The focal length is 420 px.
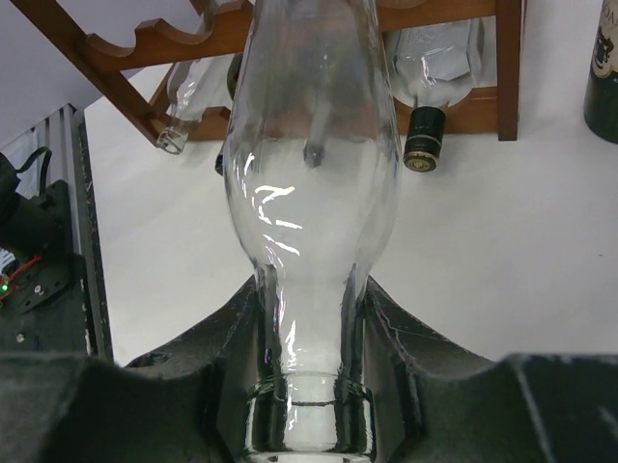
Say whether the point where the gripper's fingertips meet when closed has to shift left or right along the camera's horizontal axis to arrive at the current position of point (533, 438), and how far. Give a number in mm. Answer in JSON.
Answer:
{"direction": "right", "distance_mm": 16}

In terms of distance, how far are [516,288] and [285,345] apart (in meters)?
0.237

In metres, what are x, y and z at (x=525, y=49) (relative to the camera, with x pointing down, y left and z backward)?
(-0.176, -0.210, -0.398)

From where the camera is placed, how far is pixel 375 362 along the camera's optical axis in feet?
0.285

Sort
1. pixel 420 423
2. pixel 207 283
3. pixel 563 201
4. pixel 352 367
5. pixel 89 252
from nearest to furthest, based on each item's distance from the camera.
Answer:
pixel 420 423 < pixel 352 367 < pixel 563 201 < pixel 207 283 < pixel 89 252

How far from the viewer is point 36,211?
0.492 m

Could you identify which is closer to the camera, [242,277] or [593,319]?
[593,319]

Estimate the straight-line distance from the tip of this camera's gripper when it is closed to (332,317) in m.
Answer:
0.042

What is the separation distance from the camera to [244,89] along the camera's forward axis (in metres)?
0.124

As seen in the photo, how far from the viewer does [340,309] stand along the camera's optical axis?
0.109 m

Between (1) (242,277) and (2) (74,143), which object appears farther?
(2) (74,143)

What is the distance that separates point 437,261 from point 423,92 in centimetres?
15.0

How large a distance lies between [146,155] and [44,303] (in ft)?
0.701

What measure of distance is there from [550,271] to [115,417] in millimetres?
309

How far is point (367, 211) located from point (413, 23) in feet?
0.758

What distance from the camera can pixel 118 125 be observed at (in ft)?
2.027

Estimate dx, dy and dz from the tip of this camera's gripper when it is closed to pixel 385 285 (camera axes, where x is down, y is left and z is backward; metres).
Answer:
(0.025, -0.059, -0.178)

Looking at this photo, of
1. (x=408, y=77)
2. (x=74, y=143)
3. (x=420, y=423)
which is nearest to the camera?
(x=420, y=423)

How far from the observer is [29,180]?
2.020 ft

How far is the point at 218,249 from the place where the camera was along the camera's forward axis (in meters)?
0.414

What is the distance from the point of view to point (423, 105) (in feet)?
1.176

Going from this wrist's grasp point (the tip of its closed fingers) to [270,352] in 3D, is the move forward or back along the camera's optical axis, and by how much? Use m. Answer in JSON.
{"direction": "back", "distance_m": 0.043}

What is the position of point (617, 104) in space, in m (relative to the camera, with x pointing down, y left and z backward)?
(-0.089, -0.217, -0.287)

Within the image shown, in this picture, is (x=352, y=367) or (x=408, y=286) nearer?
(x=352, y=367)

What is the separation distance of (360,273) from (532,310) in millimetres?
216

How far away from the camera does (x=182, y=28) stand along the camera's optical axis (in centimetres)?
71.1

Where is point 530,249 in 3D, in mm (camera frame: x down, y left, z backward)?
(13, -161, -298)
